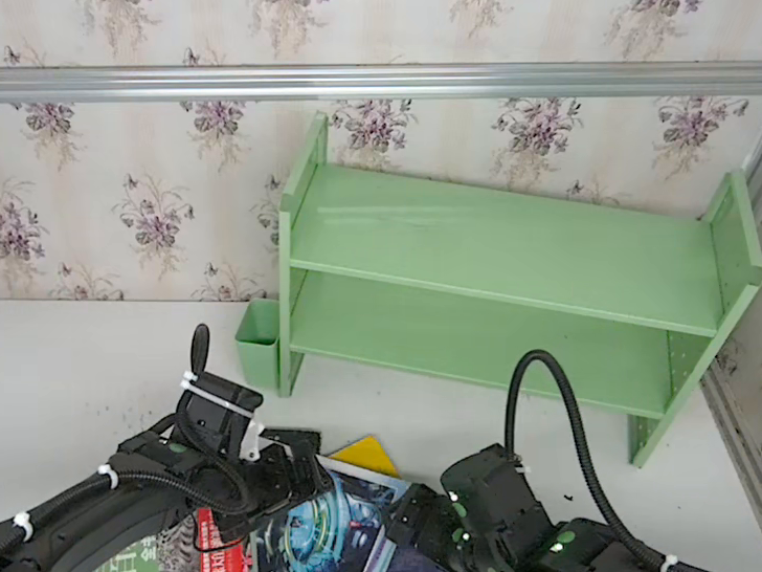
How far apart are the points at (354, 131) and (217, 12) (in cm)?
24.5
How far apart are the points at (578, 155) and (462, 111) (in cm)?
18.6
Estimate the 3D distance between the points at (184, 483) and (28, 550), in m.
0.170
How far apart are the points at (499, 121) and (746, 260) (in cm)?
41.9
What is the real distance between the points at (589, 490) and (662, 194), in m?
0.712
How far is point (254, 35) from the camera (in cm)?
99.0
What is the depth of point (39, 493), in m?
0.542
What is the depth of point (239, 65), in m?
1.019
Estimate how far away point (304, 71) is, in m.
1.007
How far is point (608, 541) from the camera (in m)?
0.622
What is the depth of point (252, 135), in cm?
108.9
